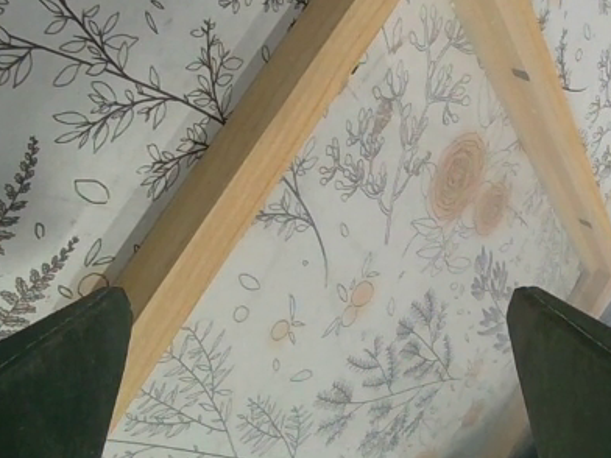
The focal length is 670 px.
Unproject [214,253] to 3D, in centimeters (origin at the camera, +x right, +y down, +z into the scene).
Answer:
(-2.4, 0.6, 18.0)

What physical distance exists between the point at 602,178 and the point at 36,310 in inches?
13.41

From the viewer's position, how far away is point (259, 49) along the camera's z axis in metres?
0.184

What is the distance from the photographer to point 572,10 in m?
0.295

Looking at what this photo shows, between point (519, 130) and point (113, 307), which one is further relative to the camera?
point (519, 130)

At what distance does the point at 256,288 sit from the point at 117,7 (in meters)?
0.101

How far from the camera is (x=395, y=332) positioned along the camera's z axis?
0.961ft

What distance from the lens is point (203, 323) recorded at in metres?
0.209

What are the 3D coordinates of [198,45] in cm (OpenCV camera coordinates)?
(-2.7, -4.7, 17.0)

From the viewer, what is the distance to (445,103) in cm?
25.4

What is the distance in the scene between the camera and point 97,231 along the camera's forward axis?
0.560 ft

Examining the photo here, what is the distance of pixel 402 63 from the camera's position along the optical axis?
8.96 inches

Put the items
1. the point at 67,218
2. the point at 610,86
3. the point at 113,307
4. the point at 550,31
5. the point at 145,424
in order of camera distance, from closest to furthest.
the point at 113,307 → the point at 67,218 → the point at 145,424 → the point at 550,31 → the point at 610,86

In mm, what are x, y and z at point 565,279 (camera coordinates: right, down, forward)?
(163, 32, 416)

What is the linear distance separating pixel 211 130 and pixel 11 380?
101 mm

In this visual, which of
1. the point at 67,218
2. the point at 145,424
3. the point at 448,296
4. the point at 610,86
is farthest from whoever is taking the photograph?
the point at 610,86

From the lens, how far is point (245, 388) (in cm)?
23.5

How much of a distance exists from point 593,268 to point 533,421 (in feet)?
1.058

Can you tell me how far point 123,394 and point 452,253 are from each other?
173mm

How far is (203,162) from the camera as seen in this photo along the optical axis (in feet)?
0.599

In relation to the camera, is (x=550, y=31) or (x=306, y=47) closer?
(x=306, y=47)

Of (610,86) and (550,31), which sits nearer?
(550,31)

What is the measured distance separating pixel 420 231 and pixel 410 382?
0.085 meters
